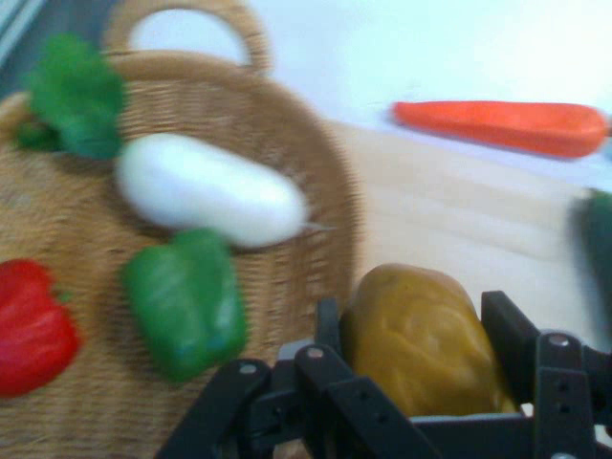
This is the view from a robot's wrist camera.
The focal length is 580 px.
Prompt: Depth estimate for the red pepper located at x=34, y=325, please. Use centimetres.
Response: 32.2 centimetres

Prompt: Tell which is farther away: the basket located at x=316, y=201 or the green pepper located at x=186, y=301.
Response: the basket

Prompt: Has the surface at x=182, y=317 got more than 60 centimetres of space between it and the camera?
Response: no

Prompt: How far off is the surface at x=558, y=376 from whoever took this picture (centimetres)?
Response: 11.5 centimetres

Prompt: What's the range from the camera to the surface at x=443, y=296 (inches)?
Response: 6.7 inches

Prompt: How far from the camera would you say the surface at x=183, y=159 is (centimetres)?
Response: 37.1 centimetres

